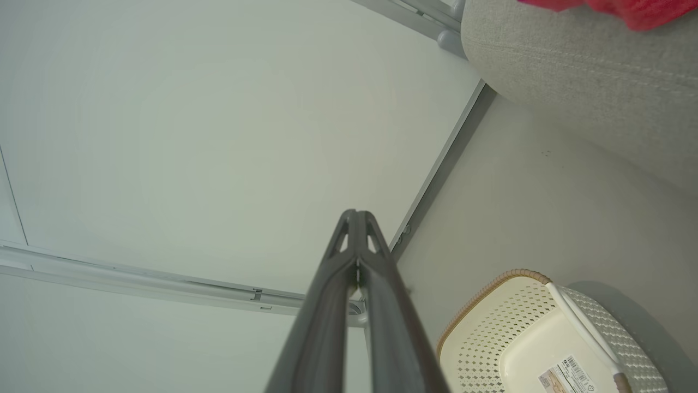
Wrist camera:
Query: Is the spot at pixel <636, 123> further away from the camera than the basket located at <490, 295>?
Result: No
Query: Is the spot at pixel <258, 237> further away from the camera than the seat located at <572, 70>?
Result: Yes
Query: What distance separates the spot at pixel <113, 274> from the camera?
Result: 81.1 cm
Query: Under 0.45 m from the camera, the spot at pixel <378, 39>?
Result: No
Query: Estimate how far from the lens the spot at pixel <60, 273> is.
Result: 74.8 cm
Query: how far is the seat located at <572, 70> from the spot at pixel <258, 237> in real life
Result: 86.6 cm
